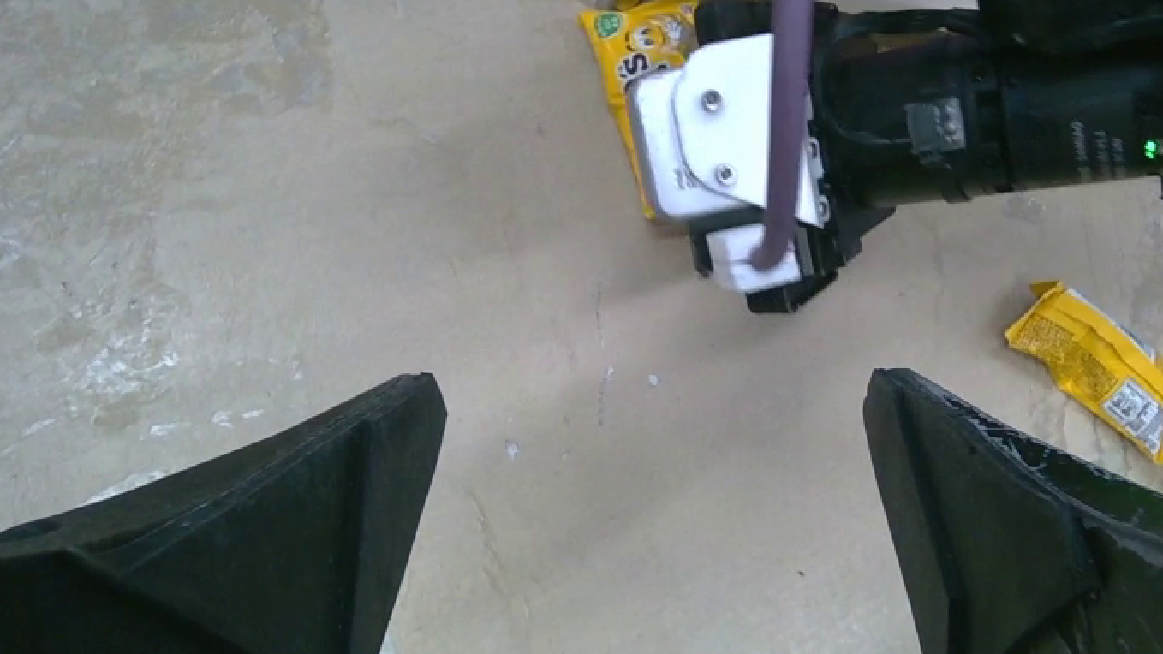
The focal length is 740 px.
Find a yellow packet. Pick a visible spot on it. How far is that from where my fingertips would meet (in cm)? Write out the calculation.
Where the fingertips would meet: pixel (655, 386), depth ≈ 14.8 cm
Yellow packet: pixel (1119, 379), depth ≈ 41.1 cm
Ahead = object depth − fingertip depth = 41.1 − 14.8 = 26.3 cm
Right of the fingertips ≈ 24.7 cm
Down from the fingertips ≈ 4.1 cm
Straight-line distance = √(ahead² + right² + down²) = √(26.3² + 24.7² + 4.1²) = 36.3 cm
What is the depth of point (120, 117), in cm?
30.6
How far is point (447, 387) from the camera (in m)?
0.31
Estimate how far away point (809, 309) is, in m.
0.39
